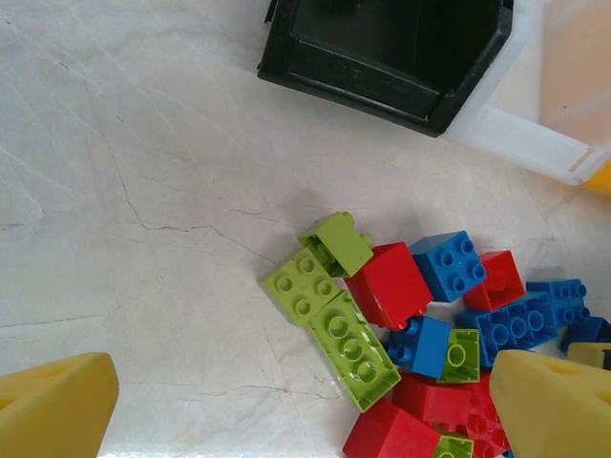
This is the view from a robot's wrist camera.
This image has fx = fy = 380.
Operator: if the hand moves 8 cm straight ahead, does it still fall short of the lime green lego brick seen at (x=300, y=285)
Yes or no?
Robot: yes
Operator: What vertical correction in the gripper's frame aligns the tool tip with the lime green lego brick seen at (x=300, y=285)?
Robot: down by 4.5 cm
